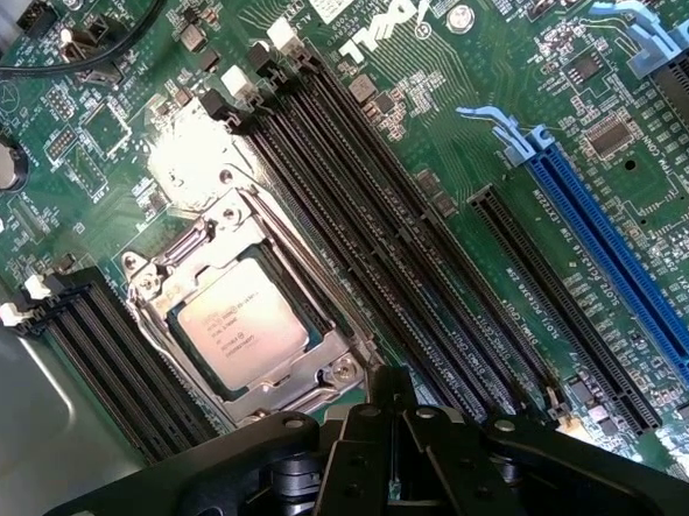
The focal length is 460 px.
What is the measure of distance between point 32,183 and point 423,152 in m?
0.162

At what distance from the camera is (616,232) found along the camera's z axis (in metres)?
0.130

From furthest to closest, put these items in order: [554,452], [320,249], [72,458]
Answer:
[72,458] → [320,249] → [554,452]

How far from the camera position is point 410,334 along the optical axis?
0.157 metres

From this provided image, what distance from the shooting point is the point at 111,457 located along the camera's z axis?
200 mm

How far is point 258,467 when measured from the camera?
93mm

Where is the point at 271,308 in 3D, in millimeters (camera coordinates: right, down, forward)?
(-26, 18, 164)

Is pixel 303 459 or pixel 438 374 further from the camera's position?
pixel 438 374

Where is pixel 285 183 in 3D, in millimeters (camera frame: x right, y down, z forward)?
(-20, -26, 158)

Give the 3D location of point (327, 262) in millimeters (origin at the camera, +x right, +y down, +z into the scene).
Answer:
(-6, 2, 161)

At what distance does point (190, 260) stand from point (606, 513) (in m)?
0.145

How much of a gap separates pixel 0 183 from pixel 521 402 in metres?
0.219

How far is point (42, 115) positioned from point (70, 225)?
0.045 metres

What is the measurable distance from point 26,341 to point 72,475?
0.061m

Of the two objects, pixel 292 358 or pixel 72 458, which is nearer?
pixel 292 358

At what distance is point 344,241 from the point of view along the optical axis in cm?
15.6

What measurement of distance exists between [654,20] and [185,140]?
0.147 m

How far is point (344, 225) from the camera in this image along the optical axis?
156mm

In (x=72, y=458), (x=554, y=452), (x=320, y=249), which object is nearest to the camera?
(x=554, y=452)

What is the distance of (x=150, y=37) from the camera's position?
0.165 metres

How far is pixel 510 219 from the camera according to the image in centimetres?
13.6

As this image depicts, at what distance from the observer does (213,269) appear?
0.553 ft

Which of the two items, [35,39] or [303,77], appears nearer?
[303,77]
